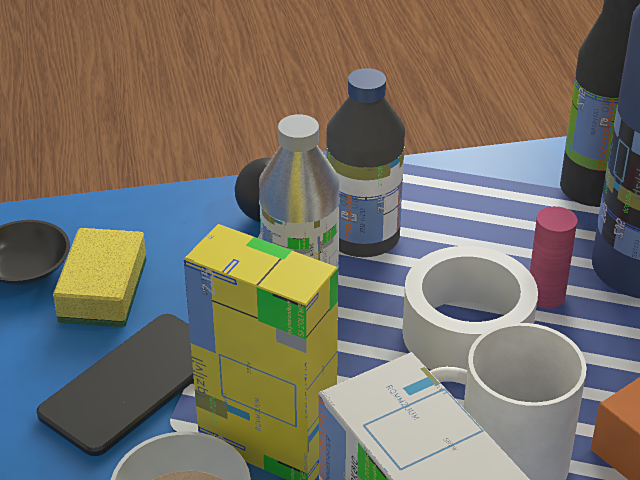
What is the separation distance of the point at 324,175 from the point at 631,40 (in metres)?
0.247

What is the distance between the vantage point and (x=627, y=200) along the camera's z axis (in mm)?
1050

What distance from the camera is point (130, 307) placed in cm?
108.7

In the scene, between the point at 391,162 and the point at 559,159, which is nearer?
the point at 391,162

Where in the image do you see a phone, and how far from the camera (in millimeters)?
(122, 387), 1010 millimeters

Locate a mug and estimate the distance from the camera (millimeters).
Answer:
[525,377], 963 millimeters

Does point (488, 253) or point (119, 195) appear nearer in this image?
point (488, 253)

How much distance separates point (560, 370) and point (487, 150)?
36.6 centimetres

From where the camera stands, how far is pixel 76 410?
992mm

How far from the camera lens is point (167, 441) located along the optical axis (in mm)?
950

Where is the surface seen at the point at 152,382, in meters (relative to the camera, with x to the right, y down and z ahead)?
(-0.126, 0.107, 1.014)

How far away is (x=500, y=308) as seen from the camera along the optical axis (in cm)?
108.3

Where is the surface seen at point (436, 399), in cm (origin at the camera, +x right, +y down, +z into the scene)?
(6.4, 8.7, 73.6)

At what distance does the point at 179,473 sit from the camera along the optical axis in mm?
776

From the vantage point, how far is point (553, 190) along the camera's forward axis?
1210mm

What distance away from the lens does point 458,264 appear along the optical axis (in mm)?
1070

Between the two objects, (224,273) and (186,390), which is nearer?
(224,273)

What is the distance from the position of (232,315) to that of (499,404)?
18.4 centimetres

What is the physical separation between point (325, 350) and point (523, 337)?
0.147m
